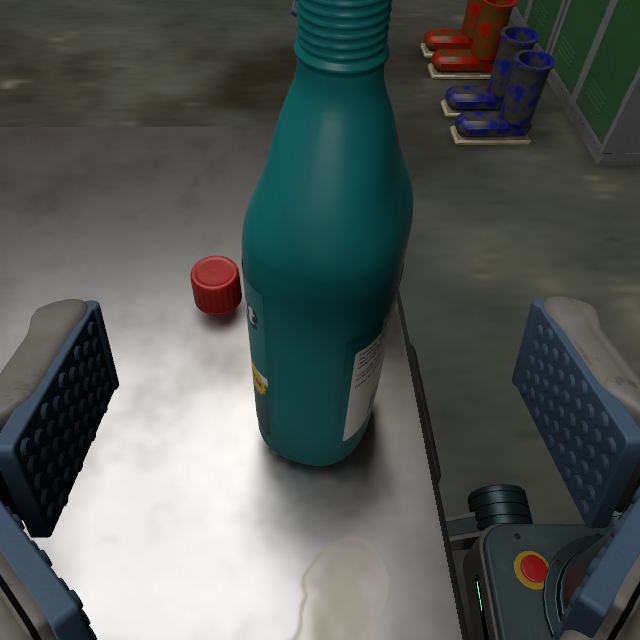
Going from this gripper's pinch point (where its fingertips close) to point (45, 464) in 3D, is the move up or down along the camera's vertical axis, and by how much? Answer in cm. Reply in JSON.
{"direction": "down", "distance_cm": 2.1}

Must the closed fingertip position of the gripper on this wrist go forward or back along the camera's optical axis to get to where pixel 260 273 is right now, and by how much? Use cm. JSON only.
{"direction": "forward", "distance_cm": 9.5}

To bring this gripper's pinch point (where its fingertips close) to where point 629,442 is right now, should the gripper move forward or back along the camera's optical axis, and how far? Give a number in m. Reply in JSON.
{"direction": "back", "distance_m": 0.041}

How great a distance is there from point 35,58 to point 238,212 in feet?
7.439

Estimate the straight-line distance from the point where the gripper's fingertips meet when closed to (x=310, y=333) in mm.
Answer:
110

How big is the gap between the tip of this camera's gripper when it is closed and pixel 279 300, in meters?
0.102

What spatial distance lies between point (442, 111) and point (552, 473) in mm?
1420

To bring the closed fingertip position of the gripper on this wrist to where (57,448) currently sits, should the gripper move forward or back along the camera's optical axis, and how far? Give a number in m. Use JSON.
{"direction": "back", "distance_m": 0.030}

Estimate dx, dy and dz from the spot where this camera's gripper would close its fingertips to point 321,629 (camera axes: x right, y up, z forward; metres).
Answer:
(0.001, -0.154, 0.160)

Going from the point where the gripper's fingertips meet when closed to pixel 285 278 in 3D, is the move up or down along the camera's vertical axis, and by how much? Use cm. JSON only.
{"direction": "up", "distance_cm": 2.1}

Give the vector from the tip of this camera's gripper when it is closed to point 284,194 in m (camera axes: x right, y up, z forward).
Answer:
(-0.012, 0.051, 0.075)

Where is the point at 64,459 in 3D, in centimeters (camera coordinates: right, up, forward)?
(-4.8, -2.6, 10.9)

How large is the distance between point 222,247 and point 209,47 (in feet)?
7.282

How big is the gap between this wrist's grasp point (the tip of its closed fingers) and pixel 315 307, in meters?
0.096

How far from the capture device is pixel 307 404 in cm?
29.2

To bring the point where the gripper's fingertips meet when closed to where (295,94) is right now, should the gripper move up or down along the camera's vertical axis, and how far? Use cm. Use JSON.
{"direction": "up", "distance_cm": 8.3}

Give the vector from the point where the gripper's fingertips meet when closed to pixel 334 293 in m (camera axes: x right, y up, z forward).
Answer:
(0.006, 0.015, 0.089)

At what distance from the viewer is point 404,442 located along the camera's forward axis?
0.365 m

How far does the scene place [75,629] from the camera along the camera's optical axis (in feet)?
0.236

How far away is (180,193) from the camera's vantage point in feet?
1.667
